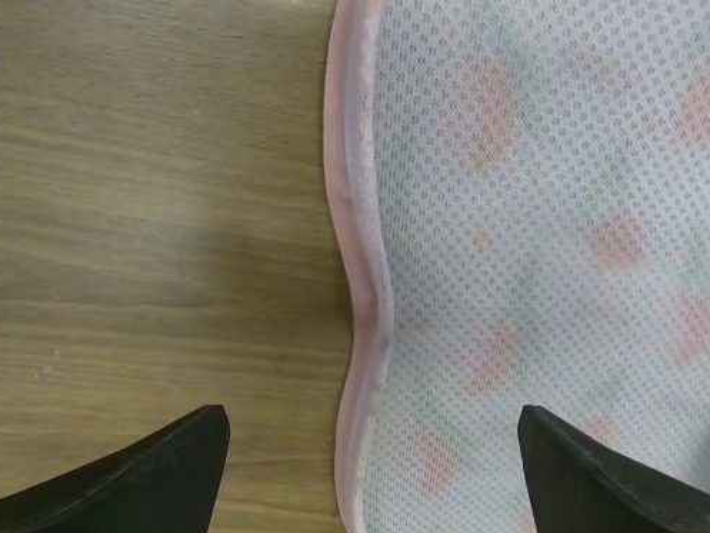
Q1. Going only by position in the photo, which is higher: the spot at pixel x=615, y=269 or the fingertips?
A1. The spot at pixel x=615, y=269

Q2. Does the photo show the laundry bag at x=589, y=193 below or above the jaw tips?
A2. Above

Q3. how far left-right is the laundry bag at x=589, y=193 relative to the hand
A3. Right: 2.5 in

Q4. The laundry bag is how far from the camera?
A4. About 6.5 in

